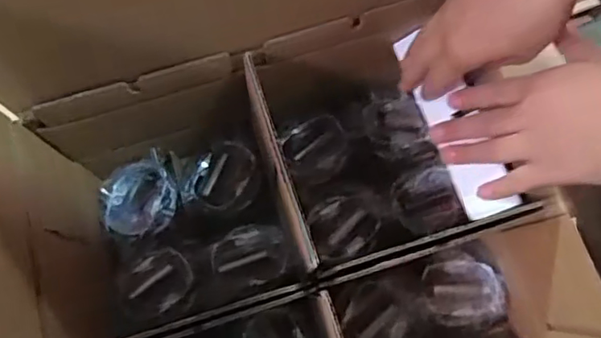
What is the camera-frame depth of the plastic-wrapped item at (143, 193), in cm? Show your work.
Edge pixels: (151, 148), (151, 235)
Actual size across the line of sight ≈ 8.6 cm
Size in the image = 235 - 148 = 87 px
Focal length ≈ 550 px
Distance = focal length * actual size / size in the image = 550 * 8.6 / 87 = 54.4 cm
